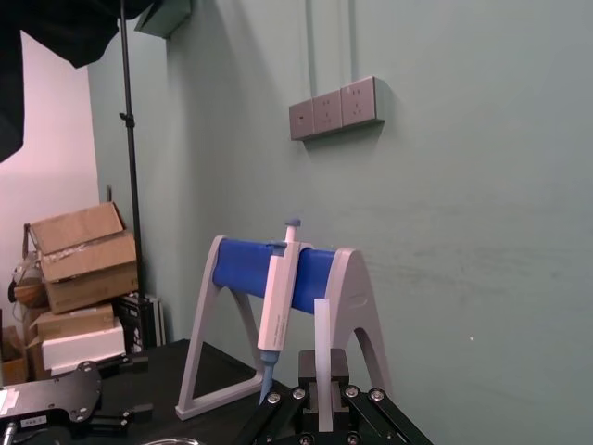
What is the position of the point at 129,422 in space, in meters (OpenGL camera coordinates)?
(-0.181, -0.205, -0.383)

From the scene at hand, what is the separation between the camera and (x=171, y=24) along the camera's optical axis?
140.7cm

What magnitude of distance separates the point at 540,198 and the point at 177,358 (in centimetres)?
75.5

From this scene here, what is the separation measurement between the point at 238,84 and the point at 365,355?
0.990 metres

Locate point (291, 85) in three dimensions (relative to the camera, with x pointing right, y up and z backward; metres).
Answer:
(-0.023, 0.380, -0.971)

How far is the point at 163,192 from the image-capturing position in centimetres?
164.6

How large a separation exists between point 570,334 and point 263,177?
814 mm

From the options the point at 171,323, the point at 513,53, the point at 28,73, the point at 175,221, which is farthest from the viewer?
the point at 28,73

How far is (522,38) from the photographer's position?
574 mm

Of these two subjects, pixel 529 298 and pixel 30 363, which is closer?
pixel 529 298

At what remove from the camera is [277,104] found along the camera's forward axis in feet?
3.334

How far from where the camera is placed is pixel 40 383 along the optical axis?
1.316 feet

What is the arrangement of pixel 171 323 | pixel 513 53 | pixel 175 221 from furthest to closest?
pixel 171 323
pixel 175 221
pixel 513 53

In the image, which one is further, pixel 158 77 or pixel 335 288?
pixel 158 77

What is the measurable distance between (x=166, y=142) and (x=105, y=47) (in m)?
0.456

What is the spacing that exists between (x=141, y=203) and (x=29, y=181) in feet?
3.182

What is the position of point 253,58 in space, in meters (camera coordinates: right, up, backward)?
(-0.139, 0.505, -1.081)

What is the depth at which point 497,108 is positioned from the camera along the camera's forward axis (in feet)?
2.000

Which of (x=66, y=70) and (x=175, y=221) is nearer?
(x=175, y=221)

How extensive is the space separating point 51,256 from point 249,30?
51.41 inches

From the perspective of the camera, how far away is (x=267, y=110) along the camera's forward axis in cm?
105.4

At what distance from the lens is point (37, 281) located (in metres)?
1.871

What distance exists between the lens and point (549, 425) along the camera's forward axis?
589mm
